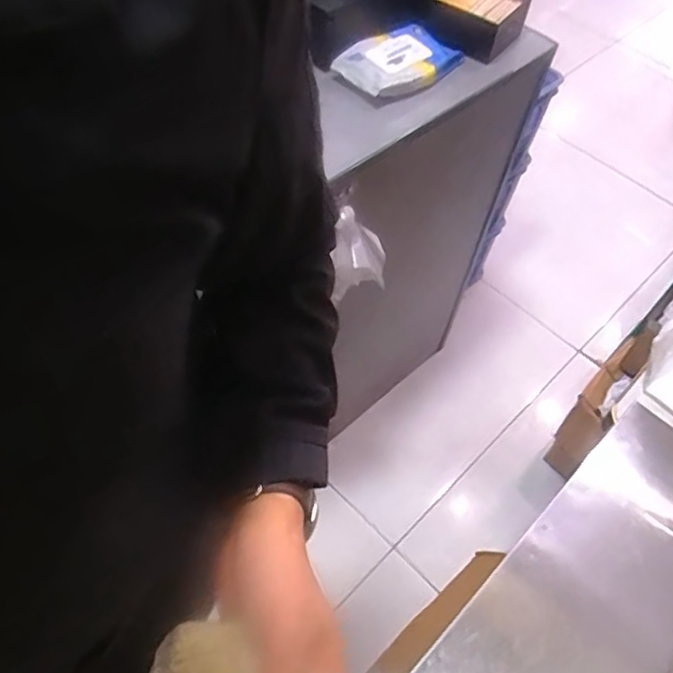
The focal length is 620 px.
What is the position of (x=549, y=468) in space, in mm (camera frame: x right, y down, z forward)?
(503, 312, 1467)

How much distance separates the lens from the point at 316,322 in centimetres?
43.6

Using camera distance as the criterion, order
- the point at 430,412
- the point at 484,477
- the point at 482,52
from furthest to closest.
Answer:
the point at 430,412 > the point at 484,477 > the point at 482,52

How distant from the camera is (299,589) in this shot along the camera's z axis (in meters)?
0.352

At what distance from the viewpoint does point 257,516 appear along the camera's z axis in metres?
0.366

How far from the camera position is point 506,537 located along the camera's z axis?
138.4cm

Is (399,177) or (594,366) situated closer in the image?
(399,177)

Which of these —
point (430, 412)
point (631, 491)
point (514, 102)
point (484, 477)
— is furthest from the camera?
point (430, 412)

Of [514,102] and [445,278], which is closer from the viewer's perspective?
[514,102]

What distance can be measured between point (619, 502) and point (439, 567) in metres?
0.746

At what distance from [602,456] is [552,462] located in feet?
2.613

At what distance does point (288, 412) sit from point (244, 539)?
3.25 inches

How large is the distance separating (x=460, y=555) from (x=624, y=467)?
74.4cm

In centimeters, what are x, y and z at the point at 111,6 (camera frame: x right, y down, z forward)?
(-6.8, -9.9, 18.7)

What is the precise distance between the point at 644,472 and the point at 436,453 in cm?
91.9

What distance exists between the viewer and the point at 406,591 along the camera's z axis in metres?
1.337

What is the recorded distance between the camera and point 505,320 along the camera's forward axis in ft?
5.866

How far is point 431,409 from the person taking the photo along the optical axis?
1.709m

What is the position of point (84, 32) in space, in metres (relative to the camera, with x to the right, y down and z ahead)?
(-0.076, -0.091, 0.187)

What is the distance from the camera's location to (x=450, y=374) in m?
1.773

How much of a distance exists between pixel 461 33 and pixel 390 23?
100 millimetres

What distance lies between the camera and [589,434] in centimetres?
129.3

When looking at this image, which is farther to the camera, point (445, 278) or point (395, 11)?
point (445, 278)
